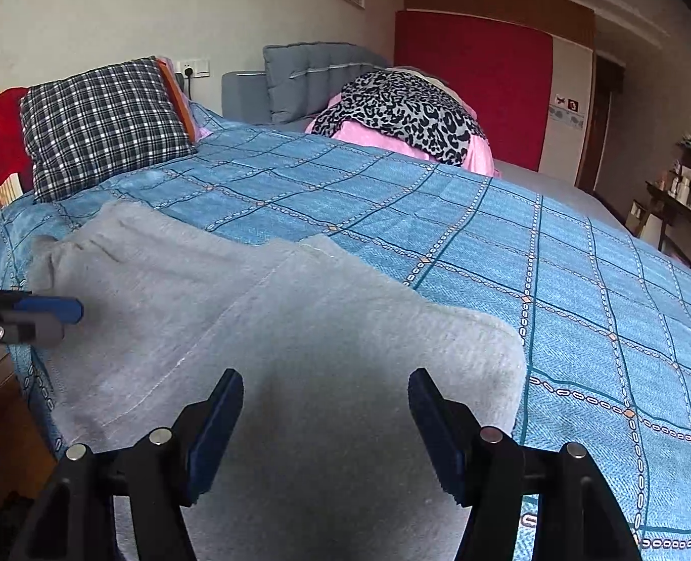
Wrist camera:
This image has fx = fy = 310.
Out of the leopard-print cloth at 403,110 and the spot at pixel 328,222, closest to the camera is the spot at pixel 328,222.
Depth-wise, of the spot at pixel 343,447 and the plaid pillow at 99,126, the nearer is the spot at pixel 343,447.
Between the spot at pixel 538,388 and the blue bedspread at 504,247, the more distant from the lens is the blue bedspread at 504,247.
